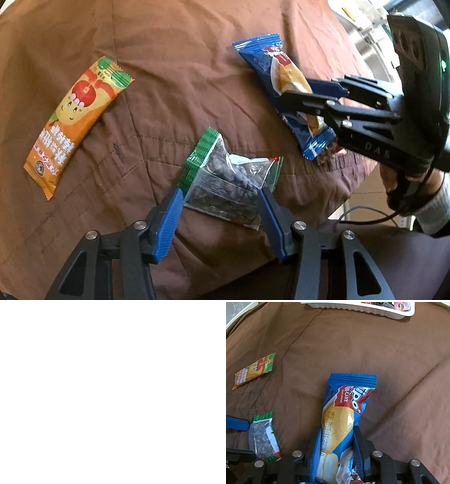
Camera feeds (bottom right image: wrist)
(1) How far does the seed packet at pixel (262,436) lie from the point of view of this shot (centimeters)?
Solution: 13.6 centimeters.
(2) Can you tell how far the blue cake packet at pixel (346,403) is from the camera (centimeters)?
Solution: 10.1 centimeters.
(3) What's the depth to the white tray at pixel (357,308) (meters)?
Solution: 0.240 meters.
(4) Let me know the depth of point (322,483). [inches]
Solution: 3.2 inches.
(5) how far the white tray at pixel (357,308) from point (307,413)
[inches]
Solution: 9.6 inches.
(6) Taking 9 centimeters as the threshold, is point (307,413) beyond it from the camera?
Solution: Yep.
